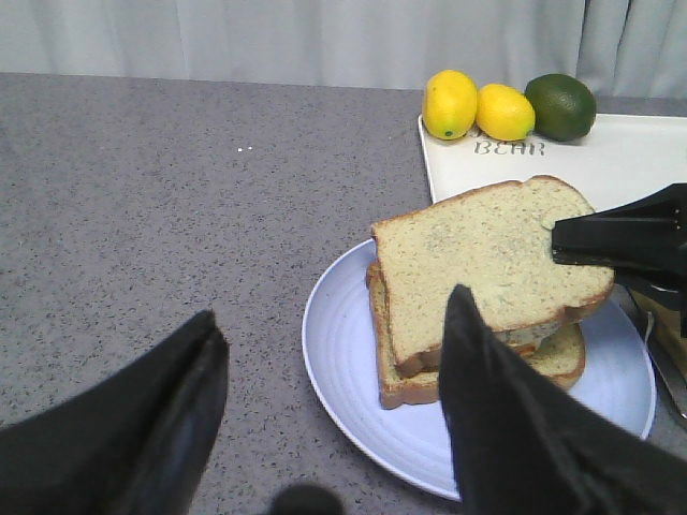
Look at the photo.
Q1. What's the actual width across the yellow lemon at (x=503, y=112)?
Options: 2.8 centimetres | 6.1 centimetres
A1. 6.1 centimetres

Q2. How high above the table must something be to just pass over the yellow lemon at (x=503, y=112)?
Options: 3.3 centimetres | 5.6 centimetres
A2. 5.6 centimetres

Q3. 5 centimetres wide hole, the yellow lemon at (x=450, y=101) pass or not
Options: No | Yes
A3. No

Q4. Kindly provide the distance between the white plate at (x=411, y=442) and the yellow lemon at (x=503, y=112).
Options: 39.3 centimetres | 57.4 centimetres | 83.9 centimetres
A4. 39.3 centimetres

